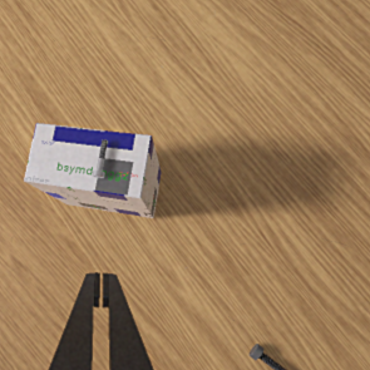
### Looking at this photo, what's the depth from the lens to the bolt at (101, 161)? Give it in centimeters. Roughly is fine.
24

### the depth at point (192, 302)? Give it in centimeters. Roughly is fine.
32

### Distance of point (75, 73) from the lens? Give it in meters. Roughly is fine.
0.36

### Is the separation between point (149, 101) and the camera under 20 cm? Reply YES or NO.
NO.

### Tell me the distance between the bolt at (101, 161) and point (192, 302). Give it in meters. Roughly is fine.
0.15

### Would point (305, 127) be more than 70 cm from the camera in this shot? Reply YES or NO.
NO.

